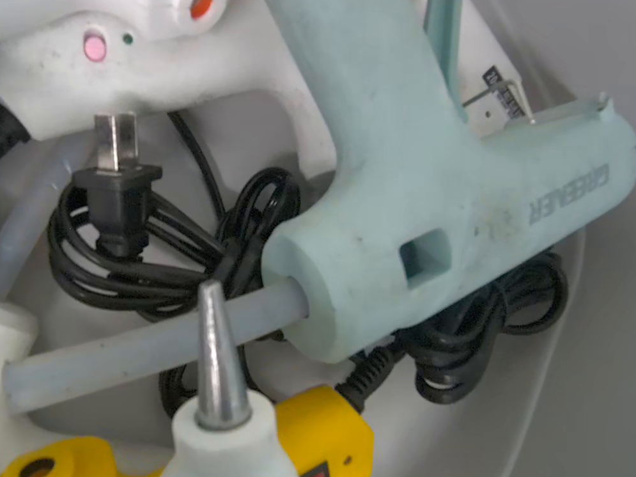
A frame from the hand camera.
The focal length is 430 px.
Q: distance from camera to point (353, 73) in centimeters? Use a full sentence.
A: The distance between the lens and point (353, 73) is 12.6 cm.
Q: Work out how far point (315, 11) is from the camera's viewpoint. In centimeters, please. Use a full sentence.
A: The estimated depth of point (315, 11) from the camera is 12.2 cm.
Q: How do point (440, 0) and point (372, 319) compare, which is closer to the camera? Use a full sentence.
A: Looking at point (440, 0) and point (372, 319), what sits nearer the lens is point (372, 319).
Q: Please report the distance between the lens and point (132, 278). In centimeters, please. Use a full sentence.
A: The range from the camera to point (132, 278) is 12.6 cm.
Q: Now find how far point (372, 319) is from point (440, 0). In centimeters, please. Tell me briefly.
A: Straight-line distance, point (440, 0) to point (372, 319): 10.3 cm.
